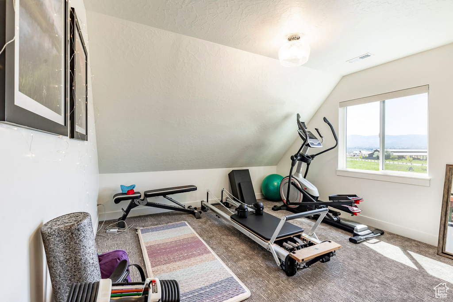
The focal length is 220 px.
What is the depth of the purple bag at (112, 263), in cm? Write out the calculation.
Edges: (99, 266), (128, 260)
Physical size ≈ 19.1 cm
Apparent size = √((128 − 99)² + (266 − 260)²) = 30 px
Distance = focal length × physical size / apparent size = 220 × 19.1 / 30 = 140.1 cm
